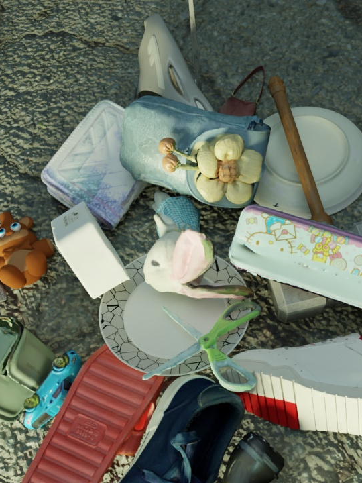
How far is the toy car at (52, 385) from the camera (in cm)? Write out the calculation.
Edge pixels: (78, 354), (26, 428)
Real size ≈ 11.0 cm
Size in pixels = √((78 - 26)² + (428 - 354)²) = 90 px
Focal length ≈ 620 px
Distance from the camera = focal length × real size / size in pixels = 620 × 11.0 / 90 = 75.8 cm
